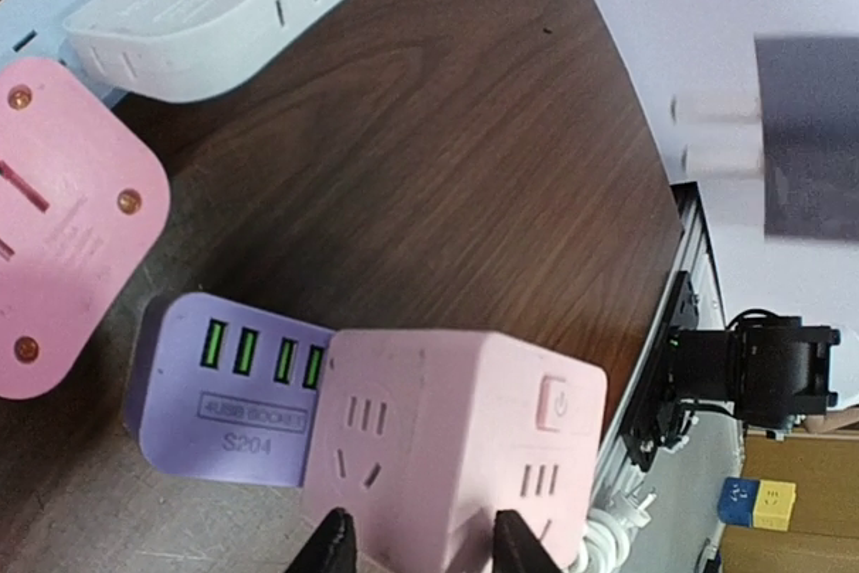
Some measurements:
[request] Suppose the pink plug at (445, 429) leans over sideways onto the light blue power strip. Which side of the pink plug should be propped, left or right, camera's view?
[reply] left
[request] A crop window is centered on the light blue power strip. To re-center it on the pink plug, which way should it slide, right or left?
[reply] right
